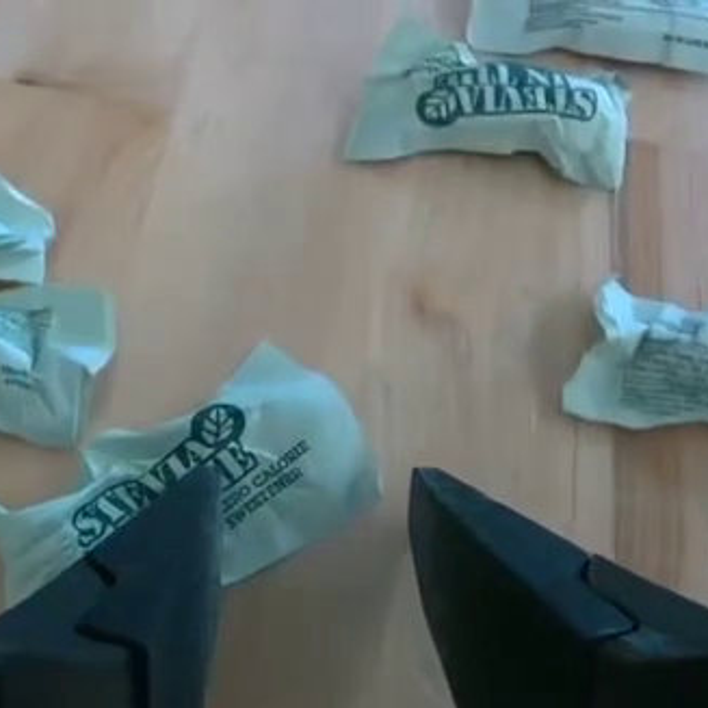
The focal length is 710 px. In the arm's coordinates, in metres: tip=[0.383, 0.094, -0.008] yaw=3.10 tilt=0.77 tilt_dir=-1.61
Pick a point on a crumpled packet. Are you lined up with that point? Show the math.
Crumpled packet: at (267, 442)
Going straight down, the gripper lands at: (331, 506)
Offset right in the image ≈ -0.010 m
Offset up in the image ≈ 0.009 m
Image right, in the arm's axes = (cos(yaw), sin(yaw)) = (cos(3.10), sin(3.10)) = (-0.999, 0.042)
Image up, in the arm's axes = (-sin(yaw), cos(yaw)) = (-0.042, -0.999)
Move = offset right × image right + offset up × image up = -0.010 × (-0.999, 0.042) + 0.009 × (-0.042, -0.999) = (0.010, -0.009) m
Goal = tip + move = (0.383, 0.094) + (0.010, -0.009) = (0.393, 0.085) m
Length of the move = √(0.010² + (-0.009)²) = 0.013 m
Lined up (within 0.02 m)? 0.013 < 0.02, so yes
